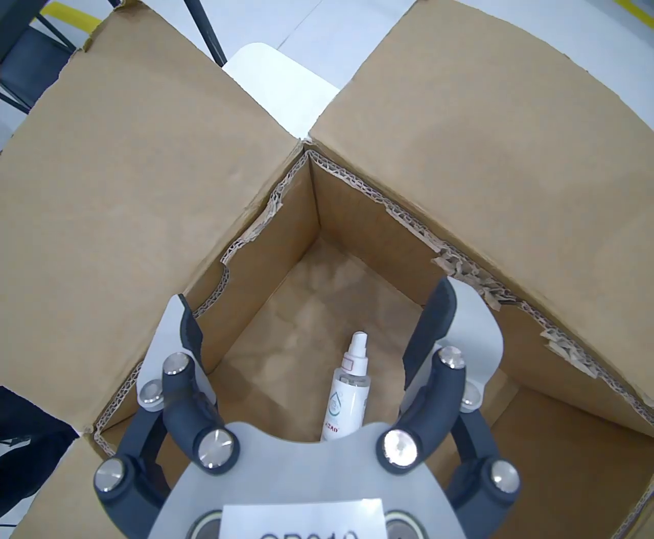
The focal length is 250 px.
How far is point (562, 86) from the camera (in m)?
0.117
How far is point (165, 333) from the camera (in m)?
0.093
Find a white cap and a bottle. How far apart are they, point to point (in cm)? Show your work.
White cap: at (355, 360), depth ≈ 25.1 cm
Bottle: at (350, 382), depth ≈ 24.4 cm
Difference across the image ≈ 2.0 cm
Depth difference = 25.1 − 24.4 = 0.7 cm
Distance = √(difference across the image² + depth difference²) = √(2.0² + 0.7²) = 2.1 cm
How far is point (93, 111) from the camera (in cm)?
11.4
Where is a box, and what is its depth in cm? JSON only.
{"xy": [468, 154], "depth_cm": 12.7}
